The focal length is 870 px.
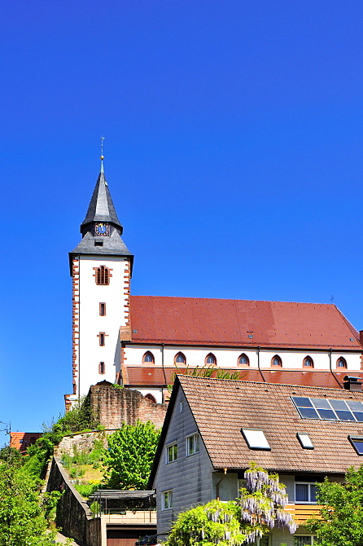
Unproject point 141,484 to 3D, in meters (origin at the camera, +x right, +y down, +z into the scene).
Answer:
(-2.24, 11.74, 47.78)

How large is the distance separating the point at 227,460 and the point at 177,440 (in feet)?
16.8

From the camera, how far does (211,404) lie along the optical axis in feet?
108

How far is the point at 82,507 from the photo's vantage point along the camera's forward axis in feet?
152

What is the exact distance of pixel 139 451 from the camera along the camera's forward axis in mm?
49079

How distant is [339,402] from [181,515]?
32.0ft

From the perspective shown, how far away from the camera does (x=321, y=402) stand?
3575 cm

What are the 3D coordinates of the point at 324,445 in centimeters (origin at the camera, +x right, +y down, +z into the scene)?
(545, 657, 3282)

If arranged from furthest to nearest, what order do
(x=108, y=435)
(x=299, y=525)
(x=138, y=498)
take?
(x=108, y=435)
(x=138, y=498)
(x=299, y=525)

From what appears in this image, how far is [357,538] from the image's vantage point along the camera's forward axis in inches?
821

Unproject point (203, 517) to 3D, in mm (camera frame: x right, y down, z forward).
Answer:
(762, 8312, 29242)

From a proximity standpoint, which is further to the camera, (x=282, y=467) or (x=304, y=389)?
(x=304, y=389)

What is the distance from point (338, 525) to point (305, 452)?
1064cm

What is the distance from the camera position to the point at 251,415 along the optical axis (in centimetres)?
3305

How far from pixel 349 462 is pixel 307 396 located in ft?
14.1

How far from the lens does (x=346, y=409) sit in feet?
118

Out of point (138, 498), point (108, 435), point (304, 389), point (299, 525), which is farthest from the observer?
point (108, 435)

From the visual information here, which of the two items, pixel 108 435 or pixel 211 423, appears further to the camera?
pixel 108 435

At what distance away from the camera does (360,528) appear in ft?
68.2

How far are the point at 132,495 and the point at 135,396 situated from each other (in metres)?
26.9

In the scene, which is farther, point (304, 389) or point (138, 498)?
point (138, 498)

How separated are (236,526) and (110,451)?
23358 mm

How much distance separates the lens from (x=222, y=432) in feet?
104
